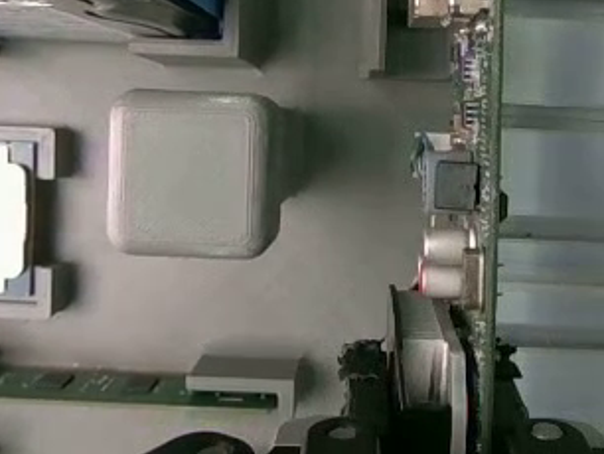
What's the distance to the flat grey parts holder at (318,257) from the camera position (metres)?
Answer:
approximately 0.279 metres
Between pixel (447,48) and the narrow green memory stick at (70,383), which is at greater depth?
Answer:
the narrow green memory stick at (70,383)
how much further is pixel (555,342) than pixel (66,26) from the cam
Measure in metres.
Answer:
approximately 0.059 metres
